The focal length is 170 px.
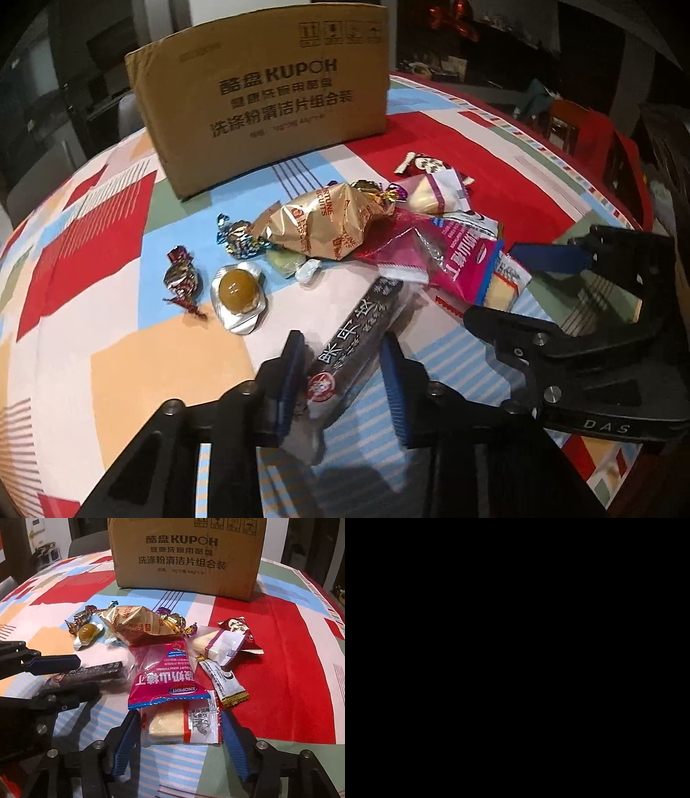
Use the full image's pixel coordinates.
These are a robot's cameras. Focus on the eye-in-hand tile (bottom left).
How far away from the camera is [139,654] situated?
0.149m

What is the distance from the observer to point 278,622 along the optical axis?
0.677 ft

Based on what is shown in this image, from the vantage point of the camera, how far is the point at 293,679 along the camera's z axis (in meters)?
0.141

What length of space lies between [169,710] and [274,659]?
12.5 centimetres

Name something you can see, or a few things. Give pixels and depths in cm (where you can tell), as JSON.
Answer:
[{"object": "coffee stick", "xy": [224, 684], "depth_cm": 13.1}, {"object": "white-wrapped cake", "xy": [218, 642], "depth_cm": 15.1}, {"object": "pink hawthorn packet", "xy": [167, 675], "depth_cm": 12.2}, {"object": "clear-wrapped pale cake", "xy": [180, 724]}, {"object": "red-brown packet", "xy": [243, 634], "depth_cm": 15.3}]

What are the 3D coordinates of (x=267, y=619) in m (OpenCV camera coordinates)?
(0.135, -0.056, 0.209)

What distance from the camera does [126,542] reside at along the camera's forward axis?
20.9 cm

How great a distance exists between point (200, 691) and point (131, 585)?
0.239m

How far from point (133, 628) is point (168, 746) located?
0.339 feet

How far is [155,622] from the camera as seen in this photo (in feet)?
0.514

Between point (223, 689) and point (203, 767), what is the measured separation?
0.063 m

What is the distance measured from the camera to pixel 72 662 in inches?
5.65

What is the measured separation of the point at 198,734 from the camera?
109 millimetres

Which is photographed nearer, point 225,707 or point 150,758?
point 150,758

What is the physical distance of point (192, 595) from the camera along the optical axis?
9.86 inches

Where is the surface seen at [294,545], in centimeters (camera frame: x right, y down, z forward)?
(229.6, -223.8, 205.8)

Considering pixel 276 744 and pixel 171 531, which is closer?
pixel 276 744

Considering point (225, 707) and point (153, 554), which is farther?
point (153, 554)
